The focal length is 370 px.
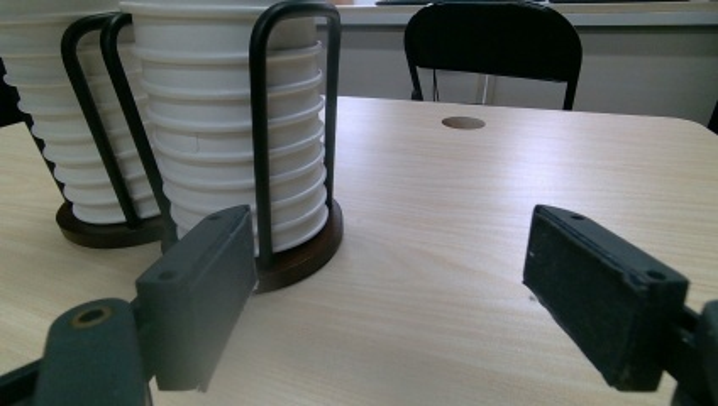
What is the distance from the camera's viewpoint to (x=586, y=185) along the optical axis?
287mm

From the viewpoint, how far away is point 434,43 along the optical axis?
3.161ft

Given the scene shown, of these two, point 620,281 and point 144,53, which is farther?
point 144,53

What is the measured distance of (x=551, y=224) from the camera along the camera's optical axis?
0.280 ft

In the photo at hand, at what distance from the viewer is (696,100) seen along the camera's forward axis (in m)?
1.242

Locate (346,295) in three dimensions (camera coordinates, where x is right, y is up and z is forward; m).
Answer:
(-0.006, -0.048, 0.189)

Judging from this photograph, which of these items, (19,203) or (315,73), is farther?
(19,203)

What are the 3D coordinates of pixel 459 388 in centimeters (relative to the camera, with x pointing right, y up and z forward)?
(3.9, -7.2, 14.3)

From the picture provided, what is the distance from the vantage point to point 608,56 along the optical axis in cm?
126.2

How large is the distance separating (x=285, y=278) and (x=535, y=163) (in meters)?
0.248

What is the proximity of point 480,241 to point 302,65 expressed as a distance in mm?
145

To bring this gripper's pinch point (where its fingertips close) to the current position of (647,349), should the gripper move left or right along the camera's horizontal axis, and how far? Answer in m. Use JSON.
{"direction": "right", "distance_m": 0.043}

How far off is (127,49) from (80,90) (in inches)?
1.22

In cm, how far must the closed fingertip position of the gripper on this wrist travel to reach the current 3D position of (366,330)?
7.7

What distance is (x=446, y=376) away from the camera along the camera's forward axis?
147mm

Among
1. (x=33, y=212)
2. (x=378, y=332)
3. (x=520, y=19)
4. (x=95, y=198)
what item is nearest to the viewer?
(x=378, y=332)

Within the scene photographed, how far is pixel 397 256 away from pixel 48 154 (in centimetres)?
21.1

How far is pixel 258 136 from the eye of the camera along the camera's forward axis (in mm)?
155

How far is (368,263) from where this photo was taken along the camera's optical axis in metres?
0.211

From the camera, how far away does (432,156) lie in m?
0.343

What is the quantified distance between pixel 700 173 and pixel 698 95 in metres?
1.317

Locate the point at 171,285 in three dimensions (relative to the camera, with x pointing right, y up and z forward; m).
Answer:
(-0.033, -0.015, 0.065)

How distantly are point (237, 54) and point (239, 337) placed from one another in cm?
12.2

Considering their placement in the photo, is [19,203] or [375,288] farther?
[19,203]

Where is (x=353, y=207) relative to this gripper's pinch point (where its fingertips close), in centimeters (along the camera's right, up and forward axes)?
(-1.3, 0.3, 15.4)

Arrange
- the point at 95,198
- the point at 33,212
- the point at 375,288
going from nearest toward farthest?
the point at 375,288 < the point at 95,198 < the point at 33,212

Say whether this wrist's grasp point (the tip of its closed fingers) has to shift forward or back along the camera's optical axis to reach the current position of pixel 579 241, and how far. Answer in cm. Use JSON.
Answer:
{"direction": "back", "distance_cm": 3.5}
